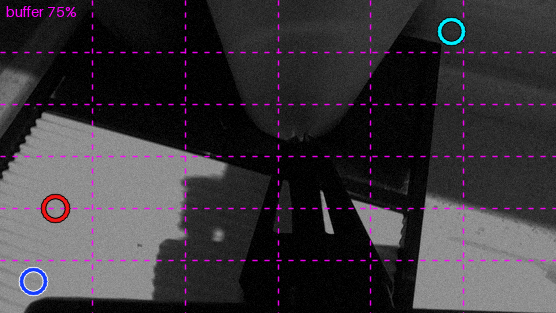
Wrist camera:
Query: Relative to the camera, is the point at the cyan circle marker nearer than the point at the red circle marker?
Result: no
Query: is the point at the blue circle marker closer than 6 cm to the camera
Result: no
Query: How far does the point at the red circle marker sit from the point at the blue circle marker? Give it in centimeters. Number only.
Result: 3.2
